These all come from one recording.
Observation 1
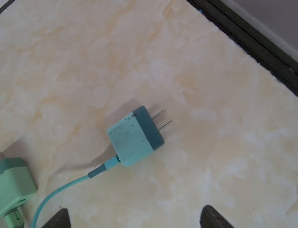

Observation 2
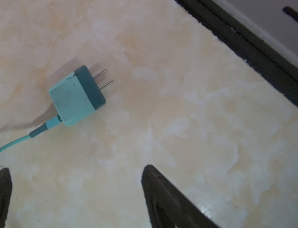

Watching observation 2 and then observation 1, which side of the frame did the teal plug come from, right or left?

Left.

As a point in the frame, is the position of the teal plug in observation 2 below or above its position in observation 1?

Above.

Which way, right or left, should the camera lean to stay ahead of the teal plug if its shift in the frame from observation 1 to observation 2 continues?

Left.

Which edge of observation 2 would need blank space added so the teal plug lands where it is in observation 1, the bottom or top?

Top.

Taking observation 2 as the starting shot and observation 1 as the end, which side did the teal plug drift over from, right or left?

Left.

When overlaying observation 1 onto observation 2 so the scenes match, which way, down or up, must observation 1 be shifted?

Up.

